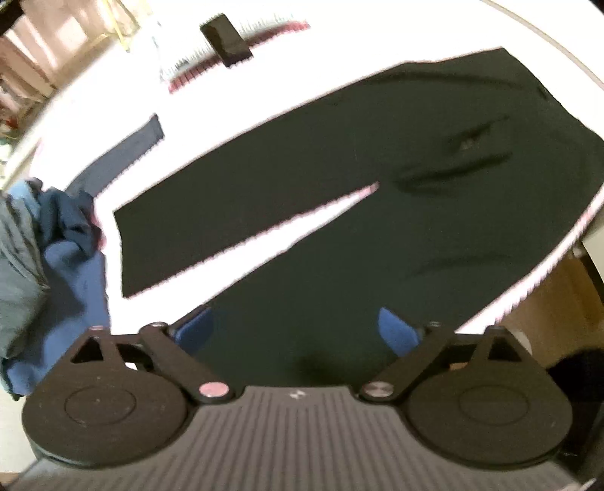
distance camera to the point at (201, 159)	0.480 metres
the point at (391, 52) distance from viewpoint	0.481 metres
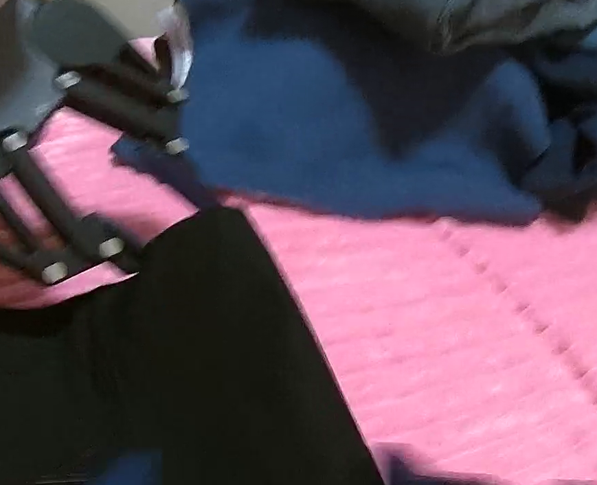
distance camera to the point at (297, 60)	0.362 metres
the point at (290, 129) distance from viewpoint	0.356 metres
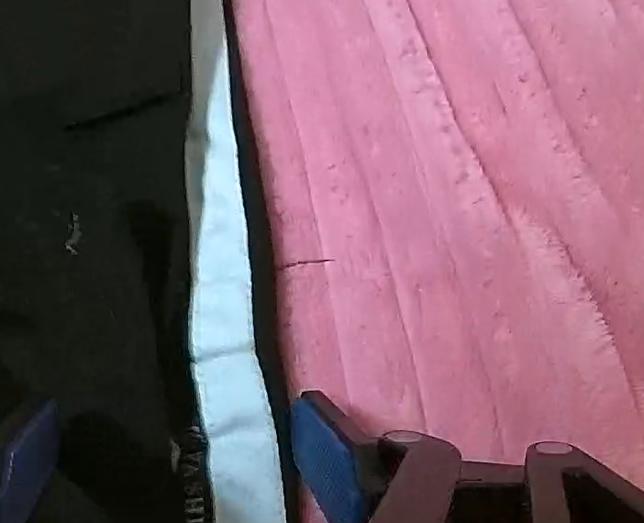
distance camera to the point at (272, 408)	0.163 metres
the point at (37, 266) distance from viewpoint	0.196 metres
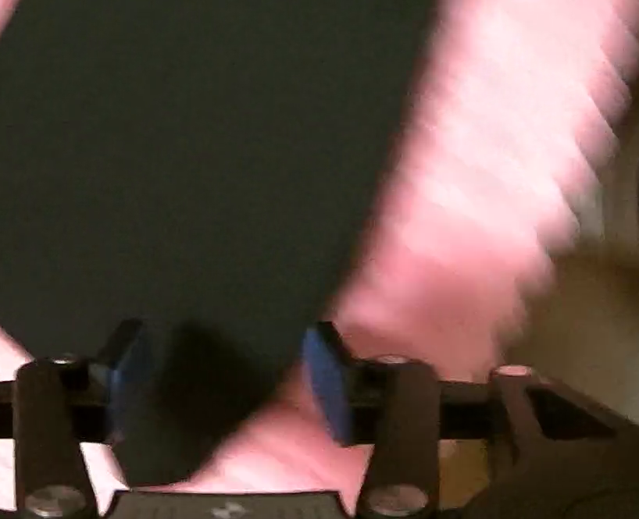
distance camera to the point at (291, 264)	0.198 metres
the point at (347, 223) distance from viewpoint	0.196 metres
